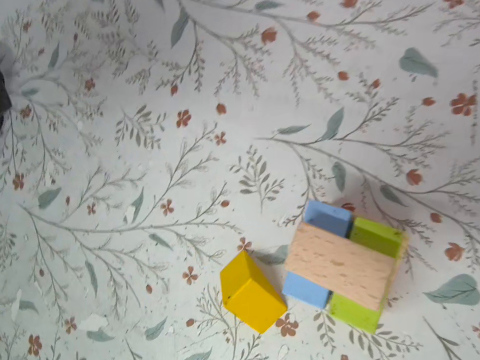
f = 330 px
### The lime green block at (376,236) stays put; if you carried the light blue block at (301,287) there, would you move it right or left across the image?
right

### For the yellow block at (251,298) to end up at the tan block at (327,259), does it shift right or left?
right

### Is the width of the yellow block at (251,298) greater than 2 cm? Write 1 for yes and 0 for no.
1

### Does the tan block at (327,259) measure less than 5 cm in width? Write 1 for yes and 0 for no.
1

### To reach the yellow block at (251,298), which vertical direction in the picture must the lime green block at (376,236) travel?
down

